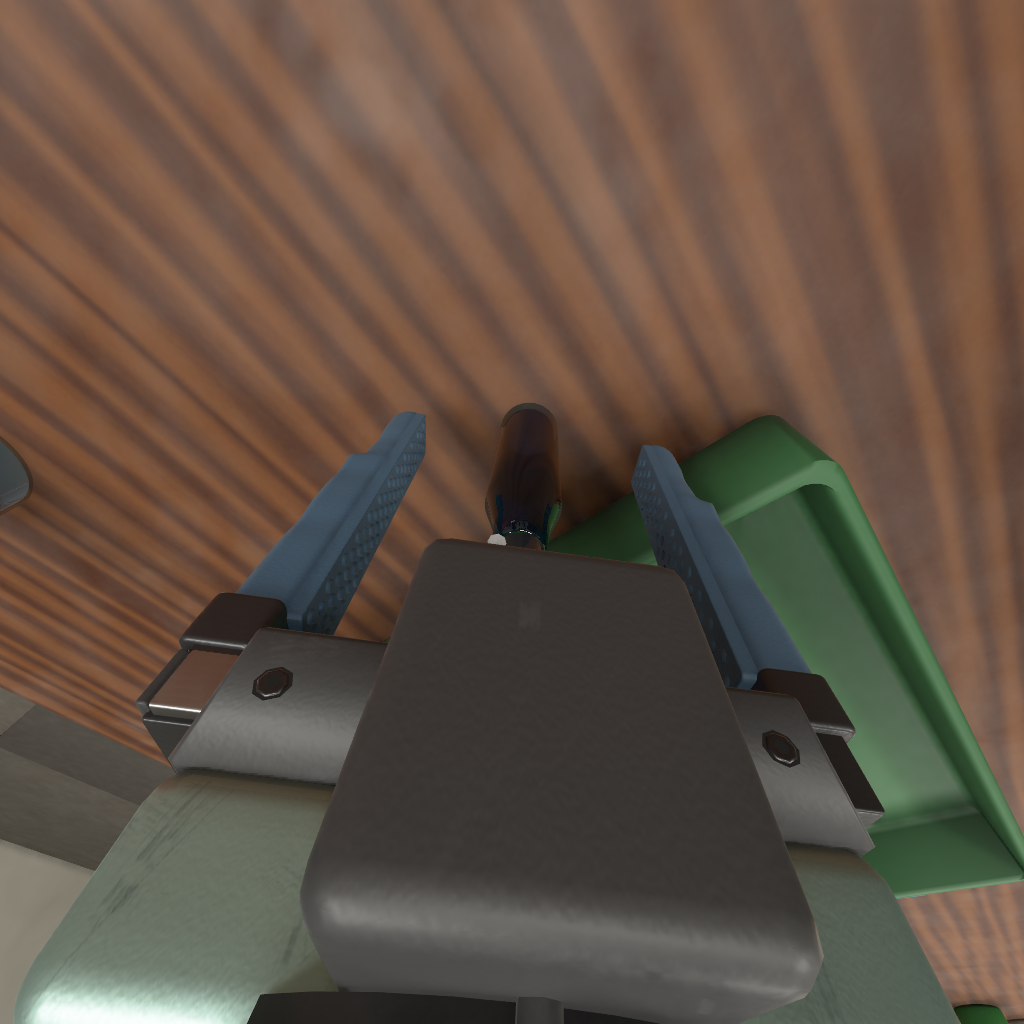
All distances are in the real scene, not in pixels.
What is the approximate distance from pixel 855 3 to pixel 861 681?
0.316 meters

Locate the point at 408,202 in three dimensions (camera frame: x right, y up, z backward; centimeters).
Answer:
(-3.7, 11.1, -15.5)

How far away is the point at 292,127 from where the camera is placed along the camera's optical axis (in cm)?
14.6

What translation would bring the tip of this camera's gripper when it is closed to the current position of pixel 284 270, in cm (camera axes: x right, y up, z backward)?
(-9.7, 7.0, -0.3)

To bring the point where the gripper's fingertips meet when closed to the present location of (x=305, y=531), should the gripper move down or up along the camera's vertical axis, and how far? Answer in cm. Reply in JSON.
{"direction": "down", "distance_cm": 2.8}

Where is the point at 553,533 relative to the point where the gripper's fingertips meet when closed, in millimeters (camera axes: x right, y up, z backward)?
(15, -36, -66)

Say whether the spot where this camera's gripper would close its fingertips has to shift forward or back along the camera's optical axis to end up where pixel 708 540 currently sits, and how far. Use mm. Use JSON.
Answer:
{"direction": "back", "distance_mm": 54}

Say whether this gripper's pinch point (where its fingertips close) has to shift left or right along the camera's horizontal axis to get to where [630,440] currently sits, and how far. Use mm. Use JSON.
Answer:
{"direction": "right", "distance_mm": 47}

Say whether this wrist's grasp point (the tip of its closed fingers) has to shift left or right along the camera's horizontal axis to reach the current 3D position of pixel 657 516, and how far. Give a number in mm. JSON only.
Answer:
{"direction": "right", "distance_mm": 37}

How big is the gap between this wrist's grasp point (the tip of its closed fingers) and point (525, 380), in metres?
0.039

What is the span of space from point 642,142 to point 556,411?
0.095 meters

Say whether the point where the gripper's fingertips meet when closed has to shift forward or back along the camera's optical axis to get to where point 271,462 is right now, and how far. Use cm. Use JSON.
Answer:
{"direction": "forward", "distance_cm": 5.2}

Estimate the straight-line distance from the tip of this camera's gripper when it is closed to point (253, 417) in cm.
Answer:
13.7

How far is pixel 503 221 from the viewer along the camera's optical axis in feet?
0.514

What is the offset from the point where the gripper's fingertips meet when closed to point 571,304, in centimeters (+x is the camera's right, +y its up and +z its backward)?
(1.6, 5.7, -0.4)

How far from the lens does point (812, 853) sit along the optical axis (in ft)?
0.157

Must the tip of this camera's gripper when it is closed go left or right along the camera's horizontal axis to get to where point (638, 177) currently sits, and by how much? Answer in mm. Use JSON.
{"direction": "right", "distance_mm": 35}

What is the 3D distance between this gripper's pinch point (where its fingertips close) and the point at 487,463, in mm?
49

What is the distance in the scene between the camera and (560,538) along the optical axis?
0.738 ft

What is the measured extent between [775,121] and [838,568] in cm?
19.6
